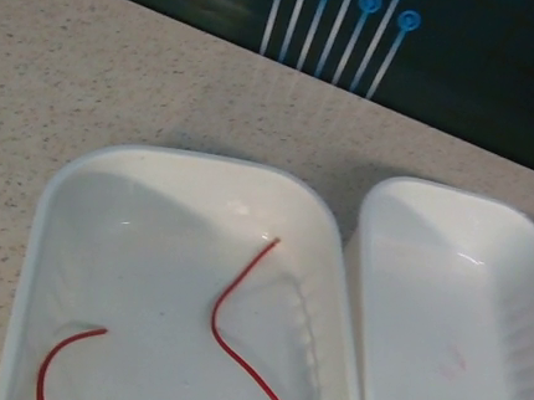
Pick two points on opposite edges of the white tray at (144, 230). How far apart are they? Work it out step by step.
True span ≈ 16.2 cm
Opposite edges: (4, 355), (353, 355)
Span in the image = 353 − 4 = 349 px
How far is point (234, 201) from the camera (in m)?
0.321
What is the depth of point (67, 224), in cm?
26.8
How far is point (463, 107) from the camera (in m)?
0.477
